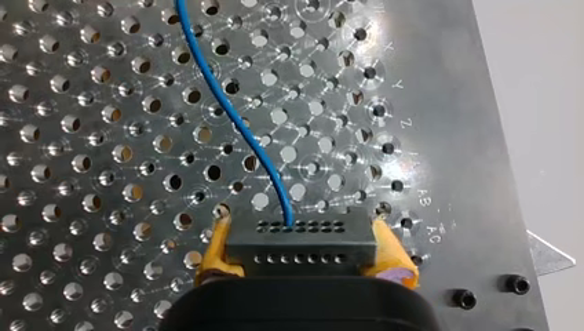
How much is the distance from the spot at pixel [58, 31] to the perforated table at [441, 104]?
Answer:
Approximately 7.7 in
How much is the distance from the spot at pixel [478, 228] to the spot at pixel [334, 112]?
Answer:
Approximately 3.8 in
How much is the distance from the spot at pixel [343, 71] to the spot at pixel [164, 55]?
Answer:
Approximately 3.5 in
